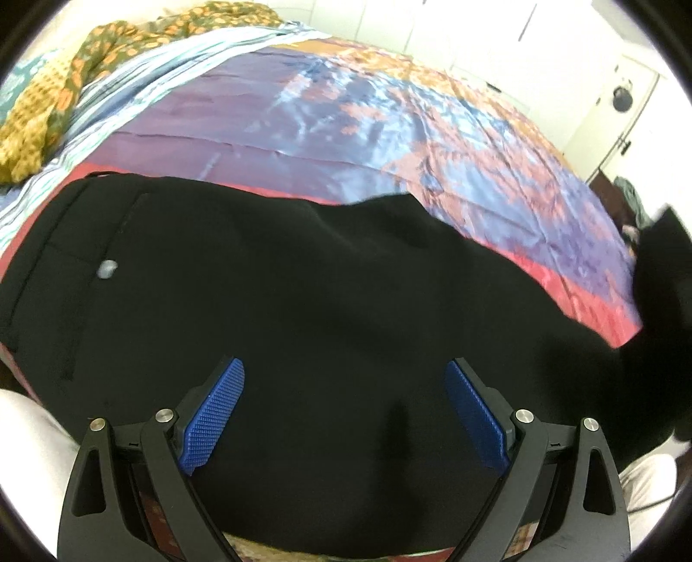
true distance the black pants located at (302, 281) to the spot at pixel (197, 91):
0.412 m
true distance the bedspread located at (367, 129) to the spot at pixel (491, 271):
0.258 m
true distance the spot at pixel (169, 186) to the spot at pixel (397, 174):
0.232 m
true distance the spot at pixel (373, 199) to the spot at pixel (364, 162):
0.106 m
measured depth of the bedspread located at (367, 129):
0.321 m
